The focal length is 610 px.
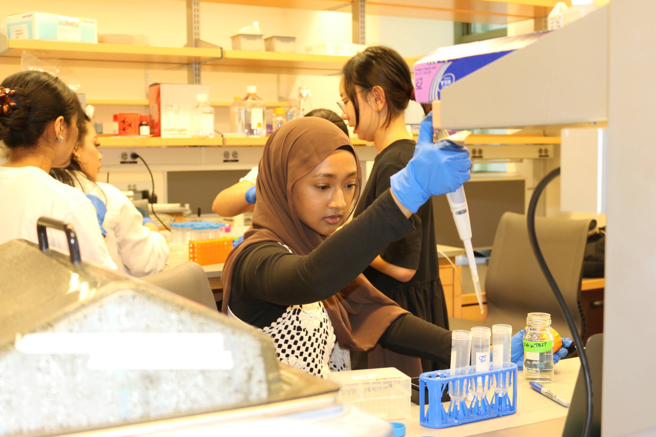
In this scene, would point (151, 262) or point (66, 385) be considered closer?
point (66, 385)

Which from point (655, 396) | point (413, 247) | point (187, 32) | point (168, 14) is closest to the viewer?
point (655, 396)

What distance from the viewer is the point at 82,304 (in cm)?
48

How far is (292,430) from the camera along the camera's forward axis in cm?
47

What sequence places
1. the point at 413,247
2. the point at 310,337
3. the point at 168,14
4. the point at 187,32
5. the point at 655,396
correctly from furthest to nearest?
the point at 168,14 → the point at 187,32 → the point at 413,247 → the point at 310,337 → the point at 655,396

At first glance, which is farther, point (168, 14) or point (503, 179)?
point (168, 14)

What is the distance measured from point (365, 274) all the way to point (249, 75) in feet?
17.9

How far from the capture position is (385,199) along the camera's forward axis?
0.96 m

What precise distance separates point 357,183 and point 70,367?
1.06m

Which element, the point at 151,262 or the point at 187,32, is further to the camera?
the point at 187,32

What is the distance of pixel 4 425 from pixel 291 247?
3.06 ft

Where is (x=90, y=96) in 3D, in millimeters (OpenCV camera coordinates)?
(-2400, -1234, 6199)

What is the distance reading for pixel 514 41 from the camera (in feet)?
2.20

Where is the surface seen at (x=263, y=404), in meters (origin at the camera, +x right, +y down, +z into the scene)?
(-0.05, 0.15, 0.49)

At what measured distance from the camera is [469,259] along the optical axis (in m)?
0.96

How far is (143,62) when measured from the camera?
3232 mm

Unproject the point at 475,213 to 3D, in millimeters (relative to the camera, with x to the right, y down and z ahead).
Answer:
(917, -33, 3812)

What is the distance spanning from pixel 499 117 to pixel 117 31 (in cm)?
645

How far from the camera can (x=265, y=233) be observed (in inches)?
52.6

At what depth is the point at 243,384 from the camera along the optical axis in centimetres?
50

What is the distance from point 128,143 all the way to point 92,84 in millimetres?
3744

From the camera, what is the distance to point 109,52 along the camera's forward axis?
9.46ft

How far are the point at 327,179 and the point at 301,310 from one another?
291 mm
